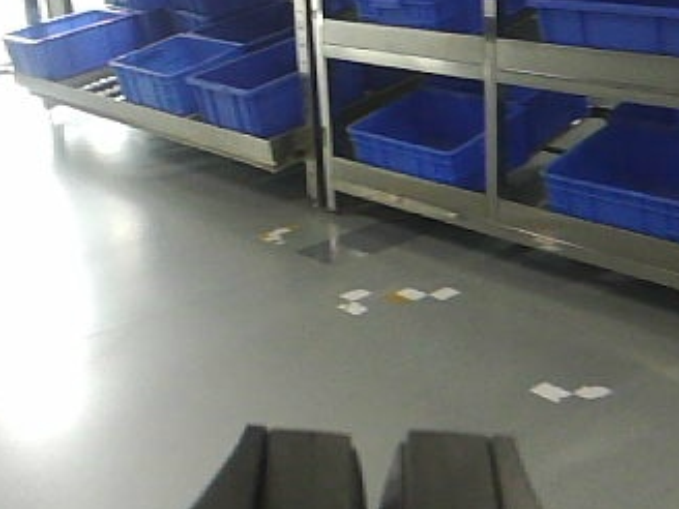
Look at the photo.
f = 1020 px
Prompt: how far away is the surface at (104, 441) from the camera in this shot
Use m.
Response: approximately 1.88 m

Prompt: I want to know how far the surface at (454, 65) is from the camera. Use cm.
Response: approximately 242 cm

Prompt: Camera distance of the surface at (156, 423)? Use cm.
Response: approximately 192 cm

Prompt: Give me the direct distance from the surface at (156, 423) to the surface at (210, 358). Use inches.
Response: approximately 11 in

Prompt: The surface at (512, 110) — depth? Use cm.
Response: approximately 253 cm

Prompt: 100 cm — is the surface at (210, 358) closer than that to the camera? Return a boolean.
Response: false

